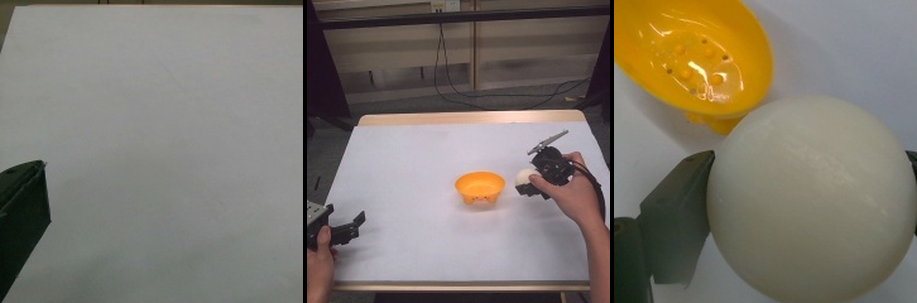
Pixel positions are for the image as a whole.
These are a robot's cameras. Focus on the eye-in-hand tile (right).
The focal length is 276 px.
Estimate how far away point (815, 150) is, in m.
0.073
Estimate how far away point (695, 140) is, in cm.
19.6
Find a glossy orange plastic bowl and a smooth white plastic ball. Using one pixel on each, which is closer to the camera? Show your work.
Glossy orange plastic bowl: pixel (685, 53), depth ≈ 17.6 cm
Smooth white plastic ball: pixel (811, 200), depth ≈ 7.1 cm
Compare the depths: 7.1 < 17.6
Closer to the camera: smooth white plastic ball
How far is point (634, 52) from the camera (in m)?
0.170
